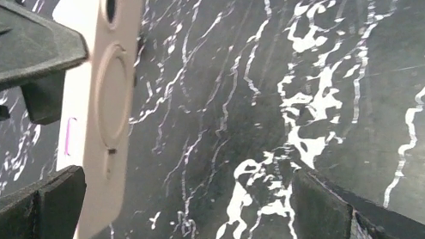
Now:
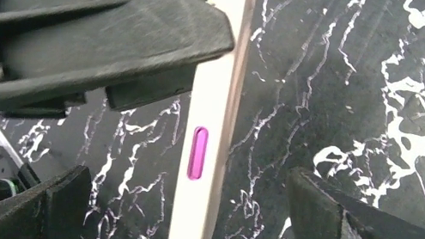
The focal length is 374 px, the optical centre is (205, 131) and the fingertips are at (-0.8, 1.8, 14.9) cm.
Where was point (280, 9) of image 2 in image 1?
[196, 50]
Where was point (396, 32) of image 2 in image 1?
[285, 58]
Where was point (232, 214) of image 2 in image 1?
[172, 235]
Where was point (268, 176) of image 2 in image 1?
[199, 195]
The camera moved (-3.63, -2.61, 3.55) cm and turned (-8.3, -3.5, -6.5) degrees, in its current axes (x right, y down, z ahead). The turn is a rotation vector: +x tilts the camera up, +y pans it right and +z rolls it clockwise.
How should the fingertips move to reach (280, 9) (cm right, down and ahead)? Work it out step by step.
In image 1: (196, 50)
Lens distortion: small
Without the rotation = (196, 50) rotated by (8.3, 3.5, 6.5) degrees = (232, -8)
Disparity in x = 232 - 280 = -48 px
Pixels from centre = 232 - 205 = 27 px
Depth = (focal length · move right - pixels from centre · move ahead) / disparity = (374 · (-3.63) - 27 · 3.55) / (-48) = (-1357.62 - 95.85) / (-48) = -1453.47 / (-48) = 30.3 cm
Right of the camera = (x - centre x) · depth / focal length = (280 - 205) · 30.3 / 374 = 6.1 cm
Down from the camera = (y - centre y) · depth / focal length = (9 - 131) · 30.3 / 374 = -9.9 cm
From the fingertips = (right, down, depth) - fingertips = (6.1, -9.9, 30.3) - (-0.8, 1.8, 14.9) = (6.9, -11.7, 15.4) cm
Is that point where the fingertips would close? no
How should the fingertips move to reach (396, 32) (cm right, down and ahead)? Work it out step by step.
In image 1: (285, 58)
Lens distortion: small
Without the rotation = (285, 58) rotated by (8.3, 3.5, 6.5) degrees = (324, 10)
Disparity in x = 324 - 396 = -72 px
Pixels from centre = 324 - 205 = 119 px
Depth = (focal length · move right - pixels from centre · move ahead) / disparity = (374 · (-3.63) - 119 · 3.55) / (-72) = (-1357.62 - 422.45) / (-72) = -1780.07 / (-72) = 24.7 cm
Right of the camera = (x - centre x) · depth / focal length = (396 - 205) · 24.7 / 374 = 12.6 cm
Down from the camera = (y - centre y) · depth / focal length = (32 - 131) · 24.7 / 374 = -6.5 cm
From the fingertips = (right, down, depth) - fingertips = (12.6, -6.5, 24.7) - (-0.8, 1.8, 14.9) = (13.4, -8.3, 9.8) cm
Is that point where the fingertips would close? no
